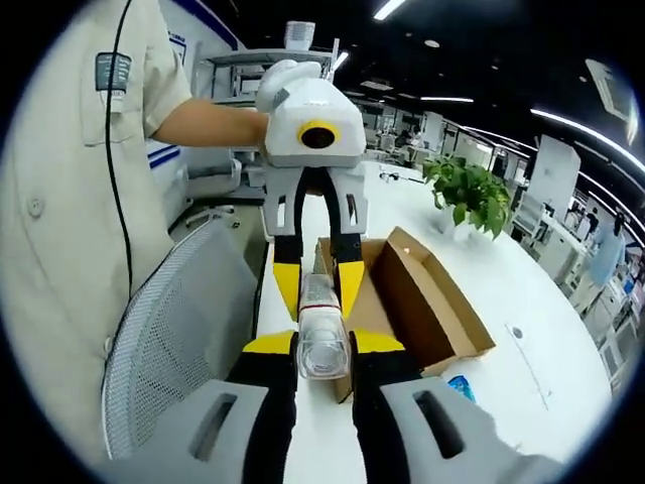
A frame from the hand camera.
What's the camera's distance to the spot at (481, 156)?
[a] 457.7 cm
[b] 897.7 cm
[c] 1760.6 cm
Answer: [a]
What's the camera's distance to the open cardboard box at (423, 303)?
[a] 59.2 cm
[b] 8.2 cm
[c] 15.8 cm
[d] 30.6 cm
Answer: [d]
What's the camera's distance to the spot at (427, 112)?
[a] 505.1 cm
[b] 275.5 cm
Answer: [a]
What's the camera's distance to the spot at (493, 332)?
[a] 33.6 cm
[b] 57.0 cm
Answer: [a]
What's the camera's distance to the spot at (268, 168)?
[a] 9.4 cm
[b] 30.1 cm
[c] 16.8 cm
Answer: [c]
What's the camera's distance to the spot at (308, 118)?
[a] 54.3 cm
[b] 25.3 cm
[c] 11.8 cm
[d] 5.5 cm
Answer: [c]
